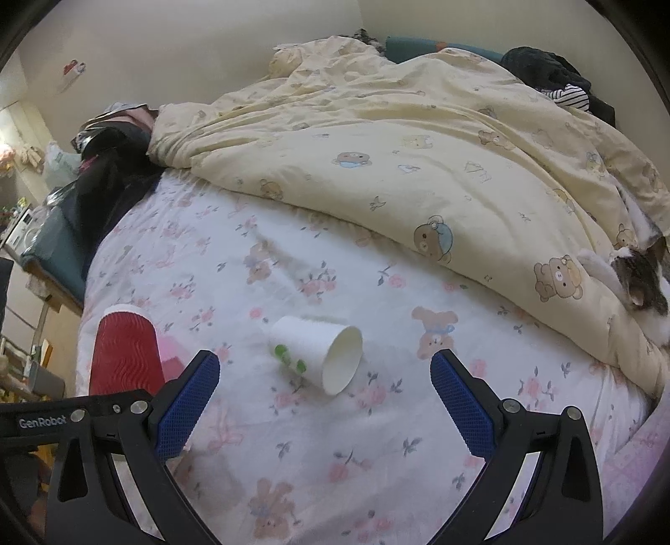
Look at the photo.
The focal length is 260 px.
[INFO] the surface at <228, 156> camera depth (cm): 48.1
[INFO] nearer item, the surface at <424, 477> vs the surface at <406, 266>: surface at <424, 477>
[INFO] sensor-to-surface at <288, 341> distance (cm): 24.6
